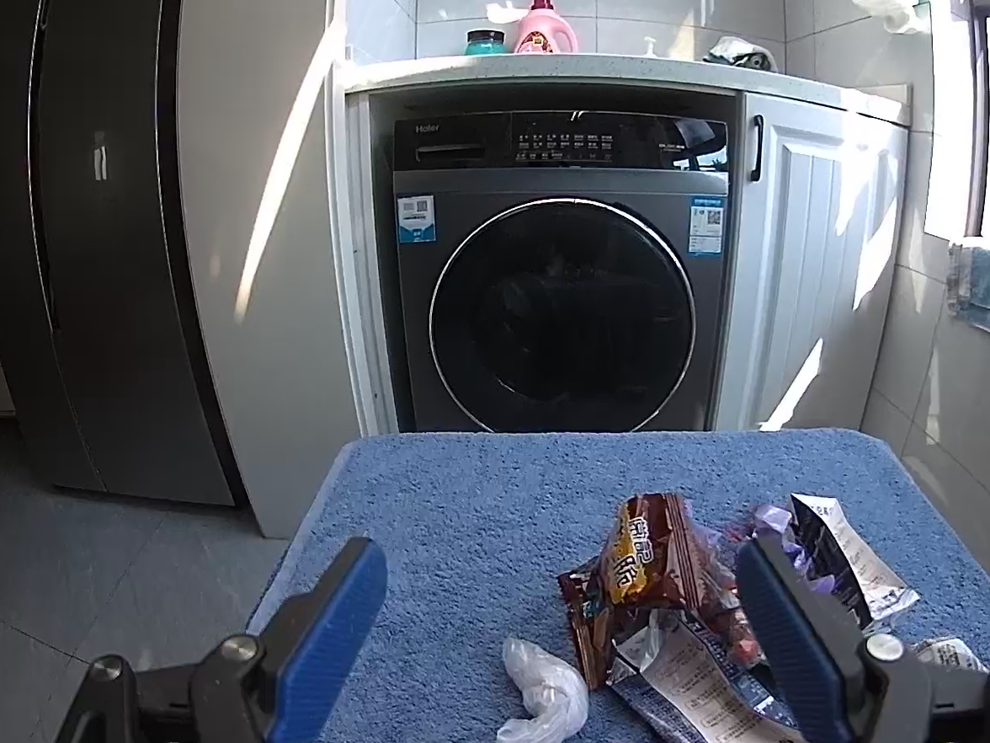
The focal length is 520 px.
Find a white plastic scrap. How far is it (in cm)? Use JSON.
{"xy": [540, 701], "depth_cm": 24.0}
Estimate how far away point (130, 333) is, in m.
0.84
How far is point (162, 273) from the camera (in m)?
0.79
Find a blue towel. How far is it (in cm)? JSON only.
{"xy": [444, 507], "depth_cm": 42.9}
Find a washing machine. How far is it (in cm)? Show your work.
Position in the image: (561, 280)
Endpoints: (397, 269), (727, 274)
Size in pixels = √((727 − 397)² + (274 − 269)²) = 330 px
Physical size ≈ 60.0 cm
Distance = focal length × physical size / size in pixels = 520 × 60.0 / 330 = 94.5 cm
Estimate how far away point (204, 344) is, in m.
0.86
